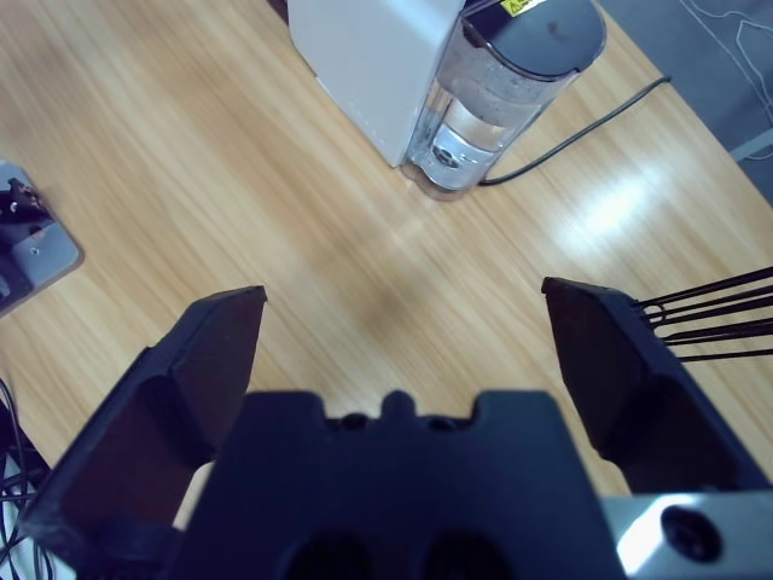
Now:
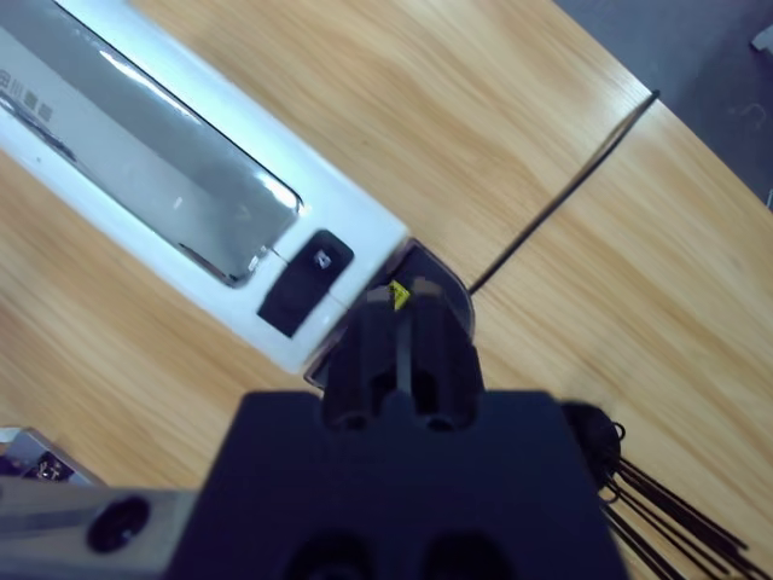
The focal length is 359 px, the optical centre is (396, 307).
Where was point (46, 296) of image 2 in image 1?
[110, 51]
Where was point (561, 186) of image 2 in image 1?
[603, 115]
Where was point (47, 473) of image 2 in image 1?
[26, 196]
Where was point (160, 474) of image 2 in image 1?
[160, 255]
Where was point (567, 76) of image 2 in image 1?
[604, 47]
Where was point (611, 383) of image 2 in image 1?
[644, 284]
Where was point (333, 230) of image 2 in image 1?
out of view
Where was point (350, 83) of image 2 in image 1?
out of view
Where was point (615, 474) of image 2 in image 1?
hidden
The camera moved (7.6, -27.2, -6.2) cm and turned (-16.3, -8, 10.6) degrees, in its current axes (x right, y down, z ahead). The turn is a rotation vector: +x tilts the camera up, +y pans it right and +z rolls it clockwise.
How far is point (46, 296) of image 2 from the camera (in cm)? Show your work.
In image 1: (110, 51)
Lens distortion: too large to triangulate
Depth: about 35.6 cm
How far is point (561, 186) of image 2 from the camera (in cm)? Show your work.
In image 1: (603, 115)
Lens distortion: small
With the camera's turn undone = (603, 115) rotated by (16.3, 8, -10.6) degrees = (680, -139)
Parallax in y = -139 - 186 = -325 px
Pixels from centre = -139 - 307 = -446 px
Depth = (focal length * move down - pixels from centre * move ahead) / parallax = (359 * (-27.2) - (-446) * (-6.2)) / (-325) = (-9764.8 - 2765.2) / (-325) = -12530 / (-325) = 38.6 cm
